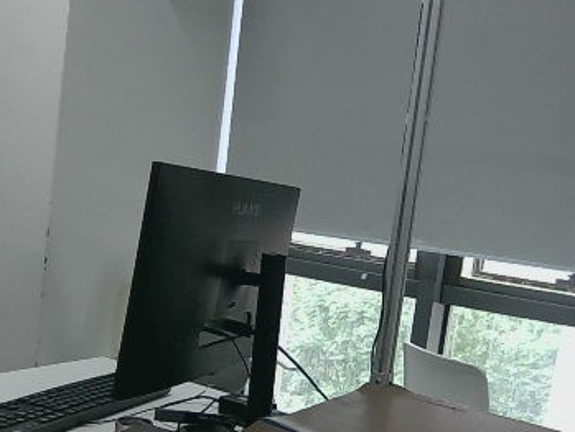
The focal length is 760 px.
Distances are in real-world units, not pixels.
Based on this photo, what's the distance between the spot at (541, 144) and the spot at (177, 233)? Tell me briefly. Approximately 1.78 m.
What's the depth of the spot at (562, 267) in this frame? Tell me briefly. Close to 2.46 m.
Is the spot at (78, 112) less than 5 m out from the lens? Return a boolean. true
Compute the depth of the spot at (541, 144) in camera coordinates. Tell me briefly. Depth: 2.51 m.
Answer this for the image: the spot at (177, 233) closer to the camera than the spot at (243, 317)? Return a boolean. true
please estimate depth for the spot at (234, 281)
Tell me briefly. 1.24 m or so.
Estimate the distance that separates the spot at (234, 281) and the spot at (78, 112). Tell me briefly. That's roughly 1.35 m.
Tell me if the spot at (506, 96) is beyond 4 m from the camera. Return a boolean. false
